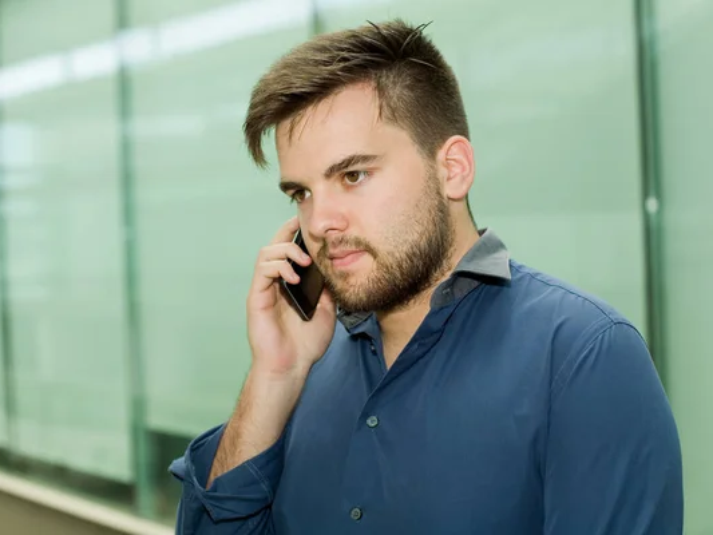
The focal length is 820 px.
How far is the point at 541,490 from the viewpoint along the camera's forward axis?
114 centimetres

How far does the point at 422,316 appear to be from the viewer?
141cm

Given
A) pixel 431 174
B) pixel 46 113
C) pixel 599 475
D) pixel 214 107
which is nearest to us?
pixel 599 475

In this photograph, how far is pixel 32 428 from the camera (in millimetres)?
5005

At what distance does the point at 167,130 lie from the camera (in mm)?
3865

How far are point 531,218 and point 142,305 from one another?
7.39 feet

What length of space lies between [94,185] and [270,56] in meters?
1.47

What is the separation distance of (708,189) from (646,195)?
0.54 feet

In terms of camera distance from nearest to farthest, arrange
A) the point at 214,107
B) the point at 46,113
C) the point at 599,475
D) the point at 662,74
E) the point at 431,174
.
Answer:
1. the point at 599,475
2. the point at 431,174
3. the point at 662,74
4. the point at 214,107
5. the point at 46,113

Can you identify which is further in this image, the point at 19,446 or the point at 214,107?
the point at 19,446

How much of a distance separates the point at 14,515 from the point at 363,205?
4.27 meters

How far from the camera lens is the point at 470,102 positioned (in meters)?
2.69

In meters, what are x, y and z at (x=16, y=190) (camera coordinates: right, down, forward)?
(-2.08, -0.47, 5.00)

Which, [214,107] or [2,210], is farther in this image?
[2,210]

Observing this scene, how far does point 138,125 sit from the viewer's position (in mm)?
4020

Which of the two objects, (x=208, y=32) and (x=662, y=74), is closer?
(x=662, y=74)

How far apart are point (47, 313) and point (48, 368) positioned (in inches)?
12.9

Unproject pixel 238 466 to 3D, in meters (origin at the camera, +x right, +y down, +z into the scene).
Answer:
(-0.21, 0.36, 1.47)

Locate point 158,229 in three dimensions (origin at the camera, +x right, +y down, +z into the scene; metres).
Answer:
(-0.96, -0.18, 3.97)

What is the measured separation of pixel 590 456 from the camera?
1.06 m

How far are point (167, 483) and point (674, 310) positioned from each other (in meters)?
2.61

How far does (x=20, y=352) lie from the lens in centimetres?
507

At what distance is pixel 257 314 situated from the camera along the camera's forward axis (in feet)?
5.38
